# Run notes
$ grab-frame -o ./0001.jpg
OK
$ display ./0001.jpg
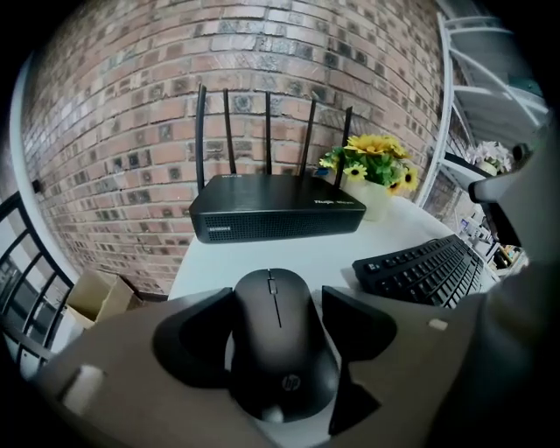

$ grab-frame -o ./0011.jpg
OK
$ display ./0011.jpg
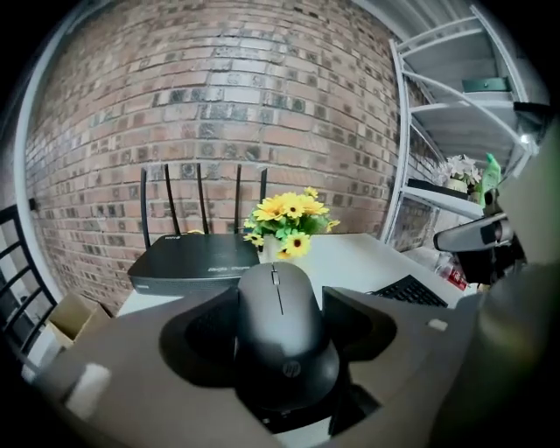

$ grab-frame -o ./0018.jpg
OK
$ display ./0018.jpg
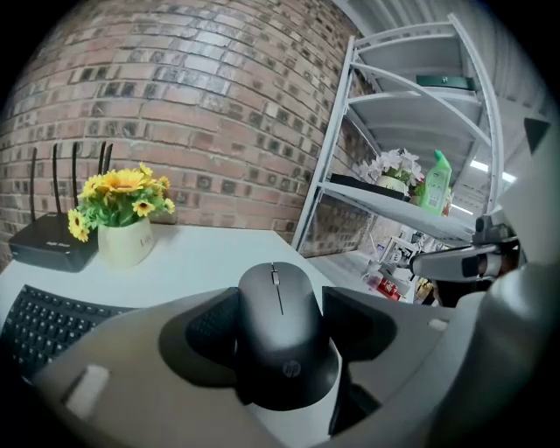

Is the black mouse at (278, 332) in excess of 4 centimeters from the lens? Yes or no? Yes
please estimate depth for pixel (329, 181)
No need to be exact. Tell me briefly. Roughly 58 centimeters.
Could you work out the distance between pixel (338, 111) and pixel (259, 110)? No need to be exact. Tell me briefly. Somewhere around 35 centimeters.
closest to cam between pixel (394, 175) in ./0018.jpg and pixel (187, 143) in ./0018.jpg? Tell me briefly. Pixel (187, 143) in ./0018.jpg sits closer.
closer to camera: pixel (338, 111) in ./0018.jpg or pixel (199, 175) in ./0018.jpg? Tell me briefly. Closer: pixel (199, 175) in ./0018.jpg
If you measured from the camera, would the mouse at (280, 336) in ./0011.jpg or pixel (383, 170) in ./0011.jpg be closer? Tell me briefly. The mouse at (280, 336) in ./0011.jpg is closest.
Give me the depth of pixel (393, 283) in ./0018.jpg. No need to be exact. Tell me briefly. Close to 54 centimeters.
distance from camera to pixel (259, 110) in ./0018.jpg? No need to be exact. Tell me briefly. Approximately 36 centimeters.
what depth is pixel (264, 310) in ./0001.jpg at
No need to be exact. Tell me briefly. 8 centimeters, roughly.
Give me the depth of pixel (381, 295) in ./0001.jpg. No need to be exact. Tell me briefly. Close to 8 centimeters.
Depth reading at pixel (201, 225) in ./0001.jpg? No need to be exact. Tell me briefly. About 13 centimeters from the camera.
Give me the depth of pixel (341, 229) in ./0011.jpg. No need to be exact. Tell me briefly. Looks like 55 centimeters.
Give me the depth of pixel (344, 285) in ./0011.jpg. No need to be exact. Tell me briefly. Looks like 26 centimeters.
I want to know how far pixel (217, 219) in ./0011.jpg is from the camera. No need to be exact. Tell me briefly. Maybe 41 centimeters.
